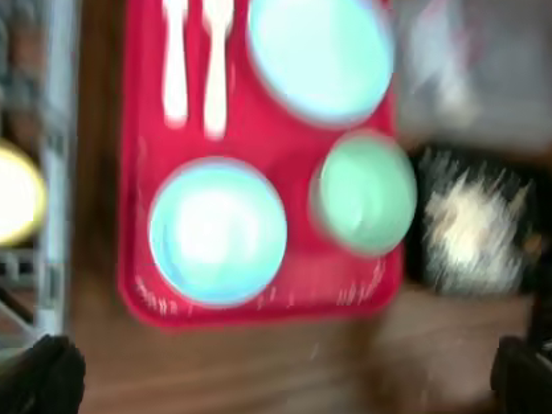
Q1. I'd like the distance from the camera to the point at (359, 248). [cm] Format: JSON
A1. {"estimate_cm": 42.6}

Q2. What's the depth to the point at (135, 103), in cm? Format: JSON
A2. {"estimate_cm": 38.6}

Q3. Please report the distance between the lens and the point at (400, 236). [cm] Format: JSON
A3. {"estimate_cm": 44.0}

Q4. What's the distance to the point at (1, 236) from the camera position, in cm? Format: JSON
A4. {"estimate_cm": 24.5}

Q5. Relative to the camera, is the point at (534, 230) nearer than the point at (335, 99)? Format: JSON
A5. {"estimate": false}

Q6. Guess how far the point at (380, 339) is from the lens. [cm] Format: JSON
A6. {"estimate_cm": 46.6}

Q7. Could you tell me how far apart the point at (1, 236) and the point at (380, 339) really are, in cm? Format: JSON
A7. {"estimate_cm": 37.1}

